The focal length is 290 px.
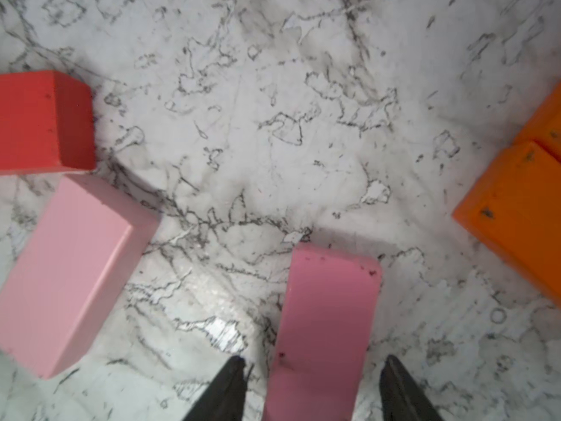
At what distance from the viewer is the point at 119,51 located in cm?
11.6

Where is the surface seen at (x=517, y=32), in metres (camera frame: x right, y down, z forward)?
(0.081, -0.057, 0.089)

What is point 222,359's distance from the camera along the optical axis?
11.1cm

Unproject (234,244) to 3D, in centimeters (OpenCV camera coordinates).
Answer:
(-1.6, 1.2, 10.9)

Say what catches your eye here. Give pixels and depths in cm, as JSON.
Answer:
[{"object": "dark pink bar", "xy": [327, 319], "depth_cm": 8.8}, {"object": "light pink bar", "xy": [69, 274], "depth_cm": 10.5}]

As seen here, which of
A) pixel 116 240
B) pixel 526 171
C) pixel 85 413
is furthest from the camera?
pixel 85 413

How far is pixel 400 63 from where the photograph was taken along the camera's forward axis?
9.7cm

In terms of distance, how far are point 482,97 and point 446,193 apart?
3.3 centimetres

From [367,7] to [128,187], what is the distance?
0.107m

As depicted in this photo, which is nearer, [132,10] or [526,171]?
[526,171]

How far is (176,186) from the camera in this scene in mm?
113

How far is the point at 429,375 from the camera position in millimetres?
97

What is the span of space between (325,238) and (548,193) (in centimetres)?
7.0

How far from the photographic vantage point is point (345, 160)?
0.101m

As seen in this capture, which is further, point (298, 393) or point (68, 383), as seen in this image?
point (68, 383)

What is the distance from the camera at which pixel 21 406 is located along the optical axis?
128mm

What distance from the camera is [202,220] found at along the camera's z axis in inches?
4.39

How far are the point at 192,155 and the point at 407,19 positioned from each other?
8.9cm
